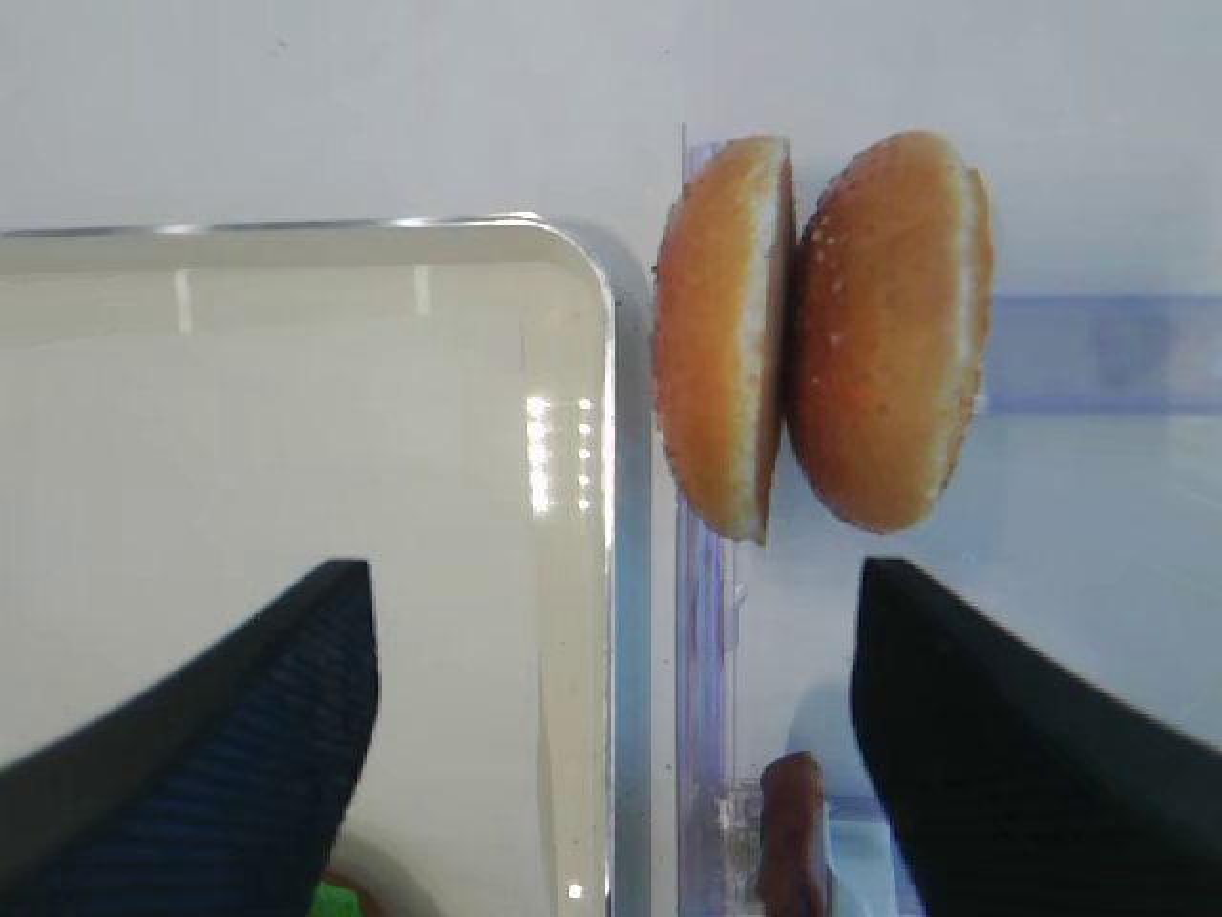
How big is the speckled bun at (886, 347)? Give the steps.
Physical span ≈ 8.7 cm
Endpoints: (868, 529), (909, 132)
Span in the image = √((909 − 868)² + (529 − 132)²) = 399 px
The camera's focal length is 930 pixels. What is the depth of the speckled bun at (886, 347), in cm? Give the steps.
Depth = focal length × physical span / span in the image = 930 × 8.7 / 399 = 20.3 cm
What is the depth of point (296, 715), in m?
0.096
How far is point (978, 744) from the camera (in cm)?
8.6
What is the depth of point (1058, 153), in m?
0.267
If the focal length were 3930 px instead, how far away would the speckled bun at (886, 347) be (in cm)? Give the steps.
Depth = focal length × physical span / span in the image = 3930 × 8.7 / 399 = 85.7 cm
